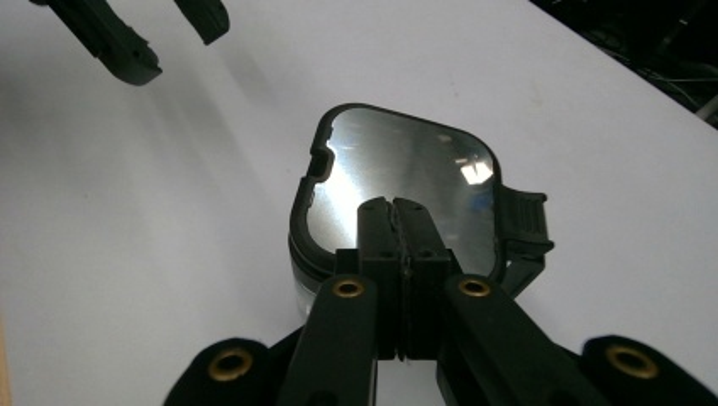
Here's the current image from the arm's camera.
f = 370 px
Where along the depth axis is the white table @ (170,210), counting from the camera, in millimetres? 217 mm
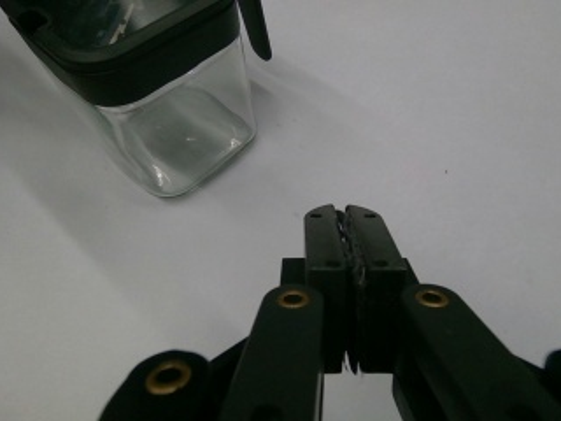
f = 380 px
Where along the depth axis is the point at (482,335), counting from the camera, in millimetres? 59 mm
